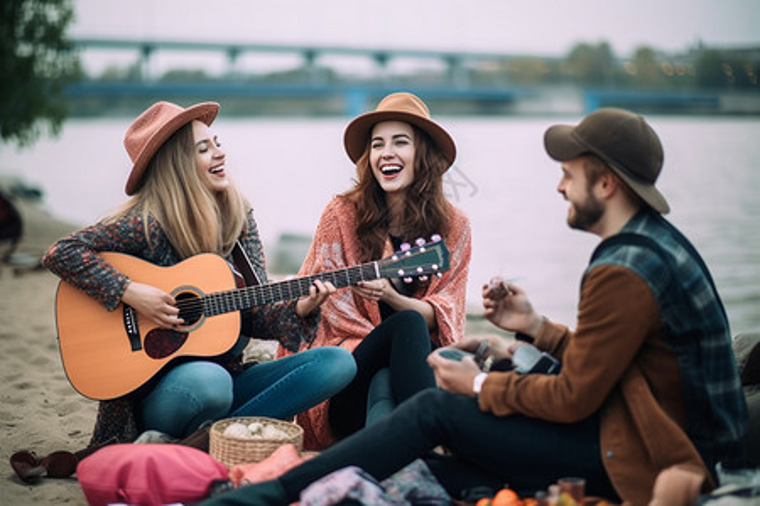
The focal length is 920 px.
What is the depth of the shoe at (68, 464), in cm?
343.4
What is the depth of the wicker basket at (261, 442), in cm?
321.5
